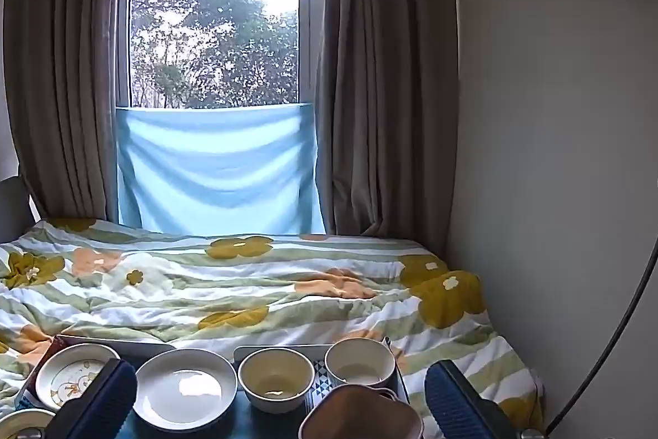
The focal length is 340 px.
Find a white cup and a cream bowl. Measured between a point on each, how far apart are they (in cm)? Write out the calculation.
White cup: at (360, 362), depth ≈ 56.0 cm
Cream bowl: at (276, 379), depth ≈ 53.7 cm
Difference across the image ≈ 14.5 cm
Depth difference = 56.0 - 53.7 = 2.3 cm
Distance = √(difference across the image² + depth difference²) = √(14.5² + 2.3²) = 14.7 cm
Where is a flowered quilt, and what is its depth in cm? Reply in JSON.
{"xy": [223, 287], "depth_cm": 116.9}
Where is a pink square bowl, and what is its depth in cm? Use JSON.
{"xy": [362, 435], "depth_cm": 44.8}
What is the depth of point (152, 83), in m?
1.43
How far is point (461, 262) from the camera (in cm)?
137.0
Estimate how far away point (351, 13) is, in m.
1.12
